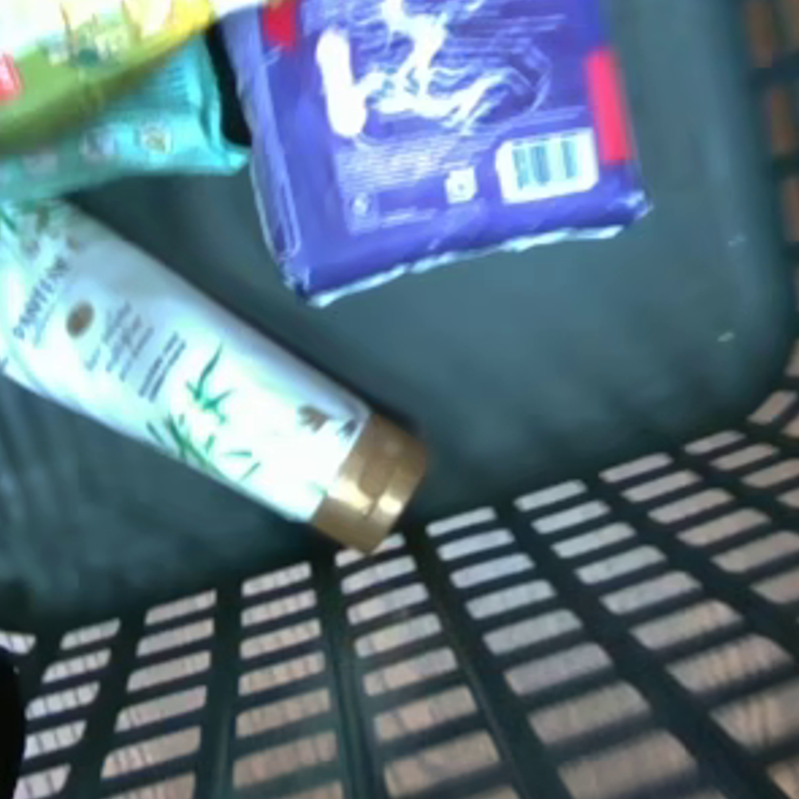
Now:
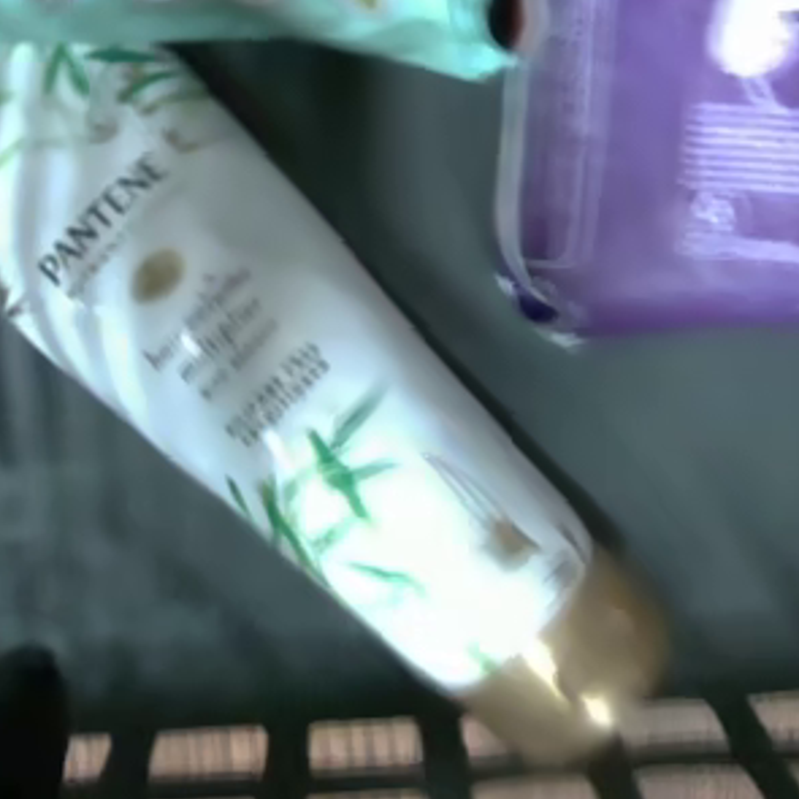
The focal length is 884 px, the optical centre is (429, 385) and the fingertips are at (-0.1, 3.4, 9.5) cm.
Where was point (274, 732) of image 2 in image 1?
[221, 588]
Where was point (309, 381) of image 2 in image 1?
[177, 355]
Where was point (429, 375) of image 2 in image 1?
[246, 336]
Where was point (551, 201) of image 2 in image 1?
[278, 221]
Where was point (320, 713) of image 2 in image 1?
[249, 573]
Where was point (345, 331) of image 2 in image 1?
[191, 323]
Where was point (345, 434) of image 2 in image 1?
[204, 379]
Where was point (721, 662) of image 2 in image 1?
[498, 484]
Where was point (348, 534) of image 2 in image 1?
[220, 435]
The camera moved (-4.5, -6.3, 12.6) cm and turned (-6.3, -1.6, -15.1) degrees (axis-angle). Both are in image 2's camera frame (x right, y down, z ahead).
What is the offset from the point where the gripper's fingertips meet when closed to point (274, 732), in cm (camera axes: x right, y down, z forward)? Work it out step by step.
Match in image 1: (221, 588)
Lens distortion: small
With the camera's turn undone = (221, 588) rotated by (6.3, 1.6, 15.1) degrees = (218, 432)
Shift in y = 432 − 732 = -300 px
Pixels from centre = 432 − 385 = 47 px
Depth = (focal length × move down − pixels from centre × move ahead) ÷ shift = (884 × (-6.3) − 47 × 12.6) ÷ (-300) = (-5569.2 − 592.2) ÷ (-300) = -6161.4 ÷ (-300) = 20.5 cm
Right of the camera = (x − centre x) × depth ÷ focal length = (274 − 429) × 20.5 ÷ 884 = -3.6 cm
Down from the camera = (y − centre y) × depth ÷ focal length = (732 − 385) × 20.5 ÷ 884 = 8.0 cm
From the fingertips = (right, down, depth) − fingertips = (-3.6, 8.0, 20.5) − (-0.1, 3.4, 9.5) = (-3.5, 4.6, 11.0) cm
Between the fingers? no
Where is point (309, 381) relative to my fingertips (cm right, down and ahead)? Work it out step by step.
Match in image 1: (177, 355)
Lens distortion: small
With the camera's turn undone = (177, 355) rotated by (6.3, 1.6, 15.1) degrees = (229, 196)
Shift in y = 196 − 381 = -185 px
Pixels from centre = 196 − 385 = -189 px
Depth = (focal length × move down − pixels from centre × move ahead) ÷ shift = (884 × (-6.3) − (-189) × 12.6) ÷ (-185) = (-5569.2 − (-2381.4)) ÷ (-185) = -3187.8 ÷ (-185) = 17.2 cm
Right of the camera = (x − centre x) × depth ÷ focal length = (309 − 429) × 17.2 ÷ 884 = -2.3 cm
Down from the camera = (y − centre y) × depth ÷ focal length = (381 − 385) × 17.2 ÷ 884 = -0.1 cm
From the fingertips = (right, down, depth) − fingertips = (-2.3, -0.1, 17.2) − (-0.1, 3.4, 9.5) = (-2.2, -3.5, 7.7) cm
Between the fingers? no
